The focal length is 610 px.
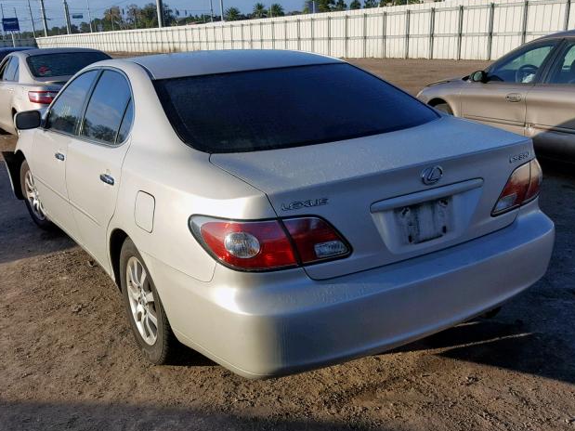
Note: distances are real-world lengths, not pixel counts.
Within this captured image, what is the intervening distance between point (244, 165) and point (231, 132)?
40cm

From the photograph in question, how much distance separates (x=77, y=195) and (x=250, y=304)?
2.04 metres

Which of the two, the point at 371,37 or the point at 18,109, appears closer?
the point at 18,109

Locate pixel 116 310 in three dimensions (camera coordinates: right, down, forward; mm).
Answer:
(-1143, 636, 4100)

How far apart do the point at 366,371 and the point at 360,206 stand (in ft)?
3.57

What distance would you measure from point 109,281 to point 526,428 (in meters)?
3.08

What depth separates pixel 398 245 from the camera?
2.63 meters

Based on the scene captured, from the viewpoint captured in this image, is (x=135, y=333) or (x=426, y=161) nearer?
(x=426, y=161)

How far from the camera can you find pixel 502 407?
9.35 ft

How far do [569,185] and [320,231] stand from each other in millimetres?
4988

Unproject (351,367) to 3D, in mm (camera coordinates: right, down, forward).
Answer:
(340, 807, 3253)

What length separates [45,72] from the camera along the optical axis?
384 inches

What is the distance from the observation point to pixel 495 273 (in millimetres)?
2880

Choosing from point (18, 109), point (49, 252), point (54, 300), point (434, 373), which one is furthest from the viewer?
point (18, 109)

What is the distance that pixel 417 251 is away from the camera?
105 inches

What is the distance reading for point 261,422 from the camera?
2.84 metres

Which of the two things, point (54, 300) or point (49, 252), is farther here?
point (49, 252)

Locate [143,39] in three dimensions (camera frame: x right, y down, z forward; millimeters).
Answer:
(-13799, -16873, 58689)

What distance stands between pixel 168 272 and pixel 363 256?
901 mm

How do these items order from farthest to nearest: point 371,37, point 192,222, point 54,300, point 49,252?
point 371,37 → point 49,252 → point 54,300 → point 192,222

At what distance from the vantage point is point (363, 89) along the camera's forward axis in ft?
12.1

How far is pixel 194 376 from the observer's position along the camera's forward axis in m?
3.23

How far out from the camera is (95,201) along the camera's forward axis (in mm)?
3653
